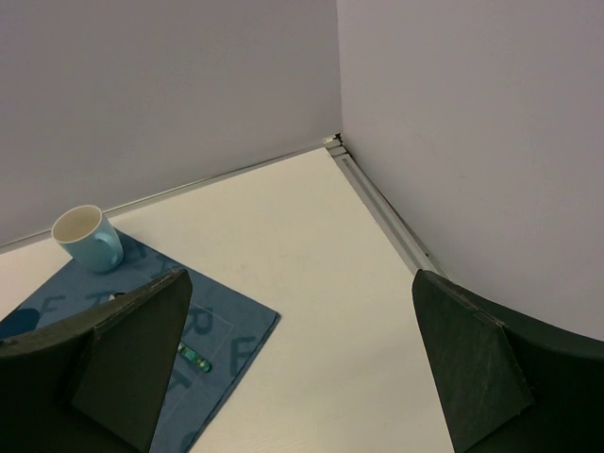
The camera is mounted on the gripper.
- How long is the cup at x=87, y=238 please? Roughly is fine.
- ~120 millimetres
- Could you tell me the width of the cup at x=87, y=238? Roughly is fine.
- ~83 millimetres
